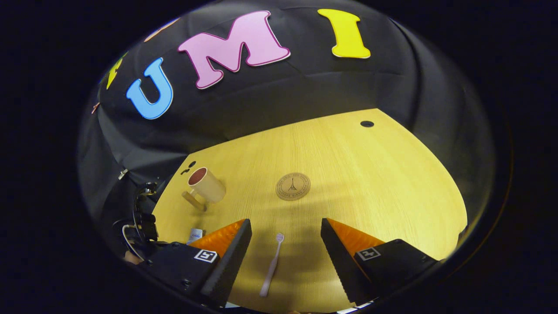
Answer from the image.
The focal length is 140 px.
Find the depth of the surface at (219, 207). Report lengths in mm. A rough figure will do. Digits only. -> 352
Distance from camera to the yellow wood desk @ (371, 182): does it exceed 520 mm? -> No
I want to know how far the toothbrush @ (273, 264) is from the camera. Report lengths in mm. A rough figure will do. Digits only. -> 190
